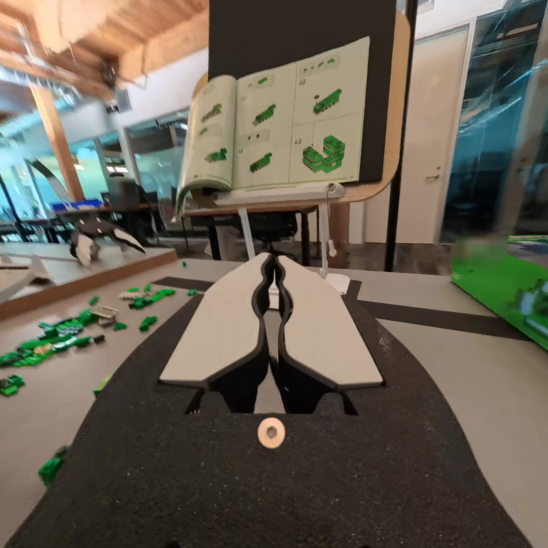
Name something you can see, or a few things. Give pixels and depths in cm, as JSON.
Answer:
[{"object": "raised wood-edged platform", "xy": [89, 284], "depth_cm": 48.9}, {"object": "open instruction booklet", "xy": [296, 124], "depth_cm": 32.7}, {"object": "green lego box", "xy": [504, 296], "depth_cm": 27.1}]

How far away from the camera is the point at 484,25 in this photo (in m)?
2.514

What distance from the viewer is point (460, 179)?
2.973 meters

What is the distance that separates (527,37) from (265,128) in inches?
164.29

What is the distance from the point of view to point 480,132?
285.4cm

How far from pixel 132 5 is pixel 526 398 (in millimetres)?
5319

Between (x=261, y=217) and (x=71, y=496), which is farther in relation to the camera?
(x=261, y=217)

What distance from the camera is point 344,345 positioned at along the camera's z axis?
0.074 meters

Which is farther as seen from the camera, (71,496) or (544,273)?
(544,273)

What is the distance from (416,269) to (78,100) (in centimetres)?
595.7

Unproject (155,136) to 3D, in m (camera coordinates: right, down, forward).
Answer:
(-2.463, -2.862, 4.798)

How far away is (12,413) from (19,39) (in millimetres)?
5518

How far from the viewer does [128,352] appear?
0.895 ft

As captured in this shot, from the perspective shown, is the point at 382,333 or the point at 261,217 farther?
the point at 261,217

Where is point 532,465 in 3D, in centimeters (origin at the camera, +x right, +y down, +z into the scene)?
(15.3, 11.4, 13.7)

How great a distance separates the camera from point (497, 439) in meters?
0.151

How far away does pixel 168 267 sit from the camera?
61.5cm

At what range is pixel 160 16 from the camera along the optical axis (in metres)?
3.419
